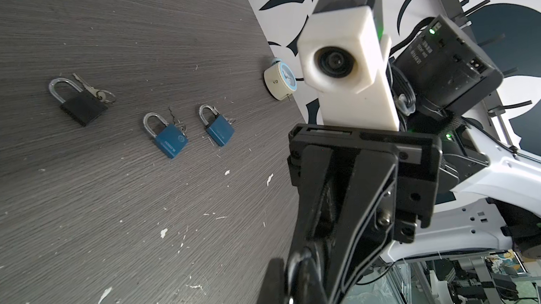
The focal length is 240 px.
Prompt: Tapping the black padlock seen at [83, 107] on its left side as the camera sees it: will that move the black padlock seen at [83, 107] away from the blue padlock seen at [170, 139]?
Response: no

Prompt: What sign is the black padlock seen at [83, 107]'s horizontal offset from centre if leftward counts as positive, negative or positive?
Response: positive

